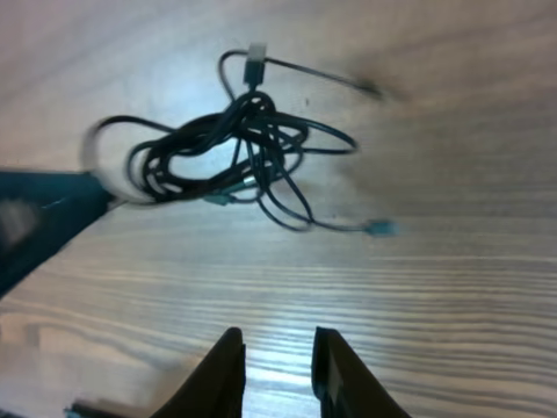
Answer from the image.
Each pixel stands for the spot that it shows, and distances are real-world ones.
What is the Euclidean distance between the point at (x=405, y=328) and the point at (x=46, y=253)? -> 28.7 cm
Is the point at (x=46, y=253) nearer the camera than the point at (x=445, y=344), or is it the reverse? -> The point at (x=46, y=253)
How far off is the point at (x=354, y=141) from the point at (x=494, y=300)? -> 17.2 cm
Depth estimate for the point at (x=516, y=358), please. -> 29.3 cm
